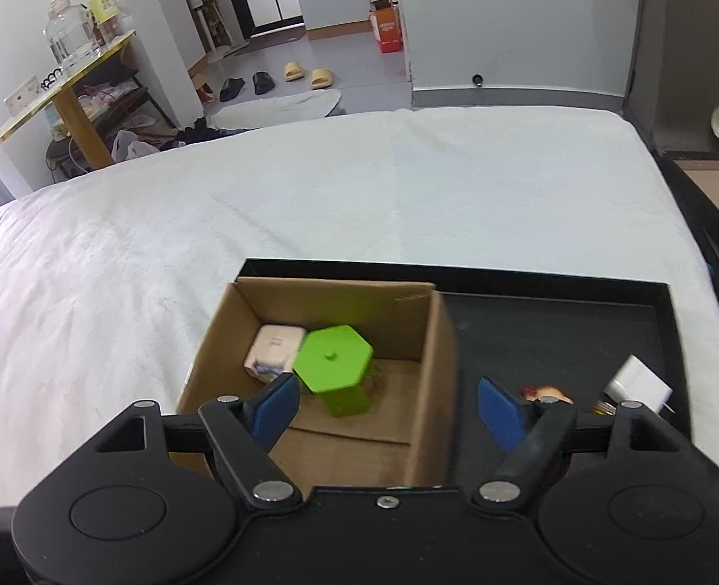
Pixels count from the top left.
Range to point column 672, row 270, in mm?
Roughly 283 mm.
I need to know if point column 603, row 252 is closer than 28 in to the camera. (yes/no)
Yes.
